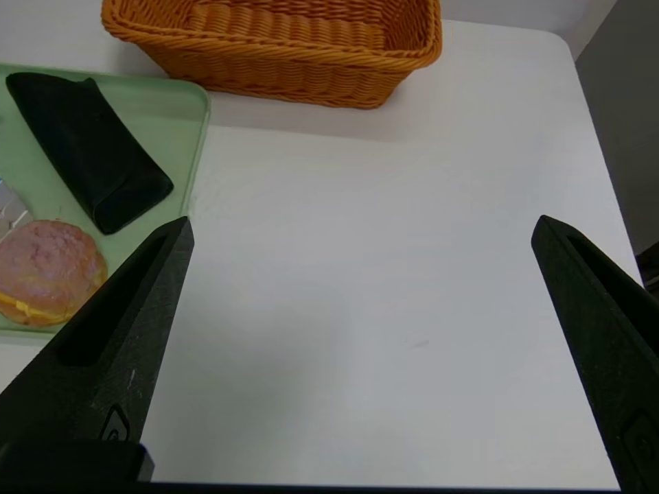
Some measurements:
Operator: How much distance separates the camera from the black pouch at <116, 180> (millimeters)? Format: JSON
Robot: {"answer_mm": 348}
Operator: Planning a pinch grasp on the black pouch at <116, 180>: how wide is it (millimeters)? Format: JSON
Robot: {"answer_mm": 66}
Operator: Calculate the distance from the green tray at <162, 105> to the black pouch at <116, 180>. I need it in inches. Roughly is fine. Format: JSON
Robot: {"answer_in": 5}
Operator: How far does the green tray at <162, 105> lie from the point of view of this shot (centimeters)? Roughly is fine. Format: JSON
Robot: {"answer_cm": 44}
